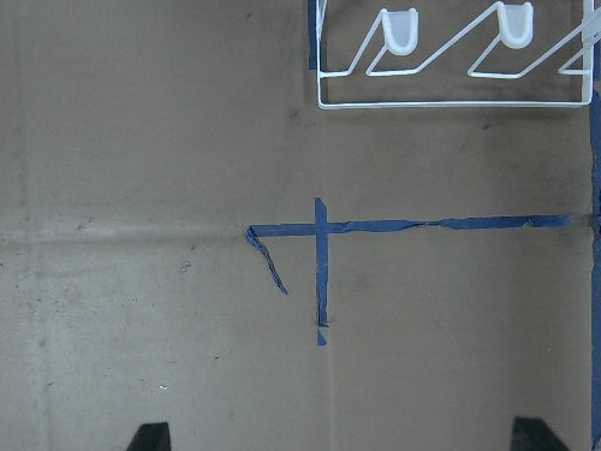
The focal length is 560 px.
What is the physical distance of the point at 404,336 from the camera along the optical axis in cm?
49.0

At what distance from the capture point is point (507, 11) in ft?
1.064

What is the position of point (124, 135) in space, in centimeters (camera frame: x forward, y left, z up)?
(48.0, 15.1, 7.7)

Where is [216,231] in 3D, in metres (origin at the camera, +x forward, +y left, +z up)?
(0.484, 0.072, -0.005)

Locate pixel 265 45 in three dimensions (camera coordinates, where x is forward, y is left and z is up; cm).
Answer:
(47.9, 3.0, 15.4)

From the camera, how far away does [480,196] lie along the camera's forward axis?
486 millimetres

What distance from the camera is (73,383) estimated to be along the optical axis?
48.8 centimetres

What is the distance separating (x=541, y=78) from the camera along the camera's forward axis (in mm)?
482

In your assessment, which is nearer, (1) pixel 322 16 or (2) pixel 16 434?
(1) pixel 322 16

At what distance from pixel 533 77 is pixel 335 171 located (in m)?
0.187

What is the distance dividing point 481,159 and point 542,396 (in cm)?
21.6

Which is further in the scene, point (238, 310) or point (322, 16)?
point (238, 310)

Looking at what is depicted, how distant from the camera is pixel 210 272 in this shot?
1.593 feet

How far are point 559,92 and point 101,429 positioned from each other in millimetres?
495

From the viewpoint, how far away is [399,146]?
484mm

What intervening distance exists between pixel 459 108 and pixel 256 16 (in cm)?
19.1

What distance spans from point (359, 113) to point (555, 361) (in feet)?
0.909

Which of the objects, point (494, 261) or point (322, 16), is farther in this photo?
point (494, 261)

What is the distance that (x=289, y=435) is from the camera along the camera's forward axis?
0.491 metres

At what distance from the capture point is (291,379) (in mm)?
490

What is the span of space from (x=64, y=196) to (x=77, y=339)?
12.5 centimetres
